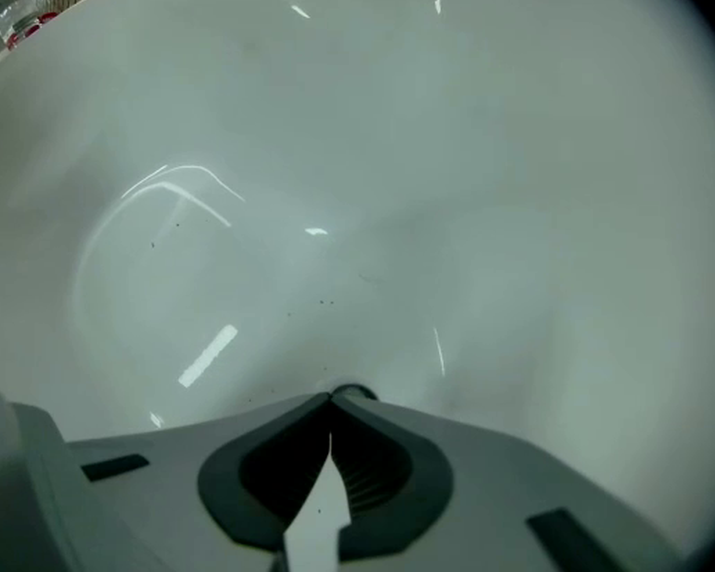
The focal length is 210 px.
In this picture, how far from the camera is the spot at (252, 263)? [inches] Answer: 10.5in
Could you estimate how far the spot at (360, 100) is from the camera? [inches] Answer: 6.5in
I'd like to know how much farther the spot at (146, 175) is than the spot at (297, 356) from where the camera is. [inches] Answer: 2.7in
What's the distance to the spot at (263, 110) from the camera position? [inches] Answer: 8.3in
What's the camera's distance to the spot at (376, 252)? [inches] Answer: 10.5in
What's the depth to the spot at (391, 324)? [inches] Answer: 10.2in
